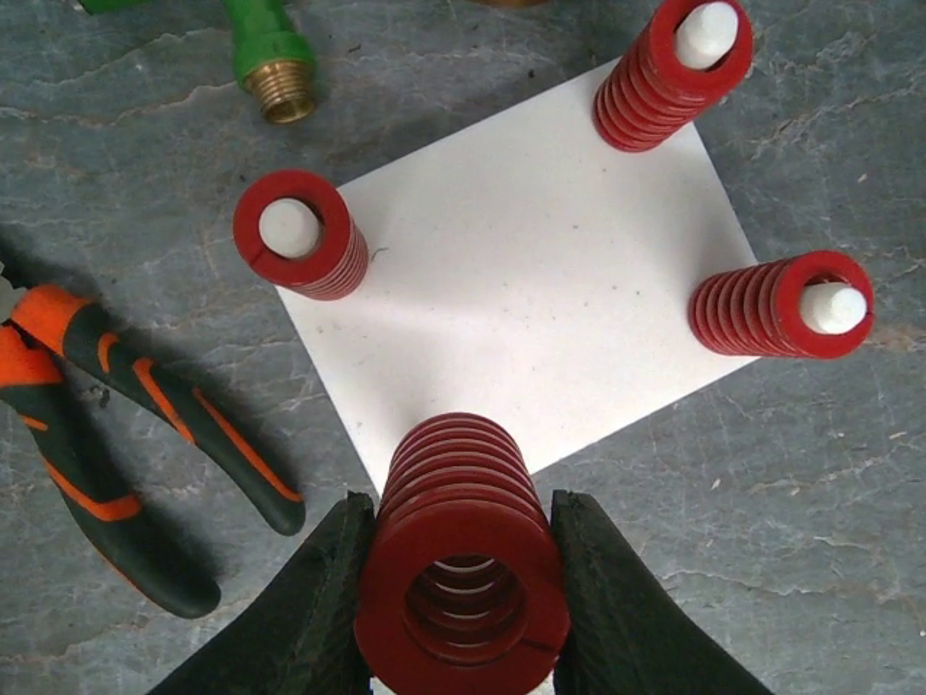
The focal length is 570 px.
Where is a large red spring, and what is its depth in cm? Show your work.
Position in the image: (651, 94)
Endpoints: (634, 43), (714, 103)
Size in the image = √((714 − 634)² + (103 − 43)²) = 100 px
Real size ≈ 2.9 cm
Depth = focal length × real size ÷ size in the image = 570 × 2.9 ÷ 100 = 16.5 cm
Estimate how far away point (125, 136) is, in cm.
20.6
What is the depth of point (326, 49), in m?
0.211
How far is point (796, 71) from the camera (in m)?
0.224
